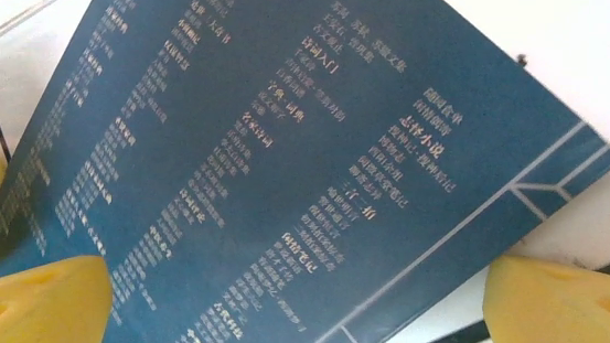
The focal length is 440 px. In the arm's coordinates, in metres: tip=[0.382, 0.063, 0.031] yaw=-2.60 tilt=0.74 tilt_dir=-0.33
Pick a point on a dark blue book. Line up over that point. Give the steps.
Dark blue book: at (290, 149)
Where the gripper would land: (321, 265)
Offset right in the image ≈ -0.005 m
Offset up in the image ≈ 0.028 m
Image right, in the arm's axes = (cos(yaw), sin(yaw)) = (cos(-2.60), sin(-2.60)) = (-0.857, -0.516)
Image up, in the arm's axes = (-sin(yaw), cos(yaw)) = (0.516, -0.857)
Move = offset right * image right + offset up * image up = -0.005 * (-0.857, -0.516) + 0.028 * (0.516, -0.857) = (0.019, -0.021) m
New position = tip + move = (0.382, 0.063) + (0.019, -0.021) = (0.401, 0.042) m
Length of the move = sqrt(0.019^2 + (-0.021)^2) = 0.028 m
Lined up before the move (within 0.02 m)? 0.028 >= 0.02, so no
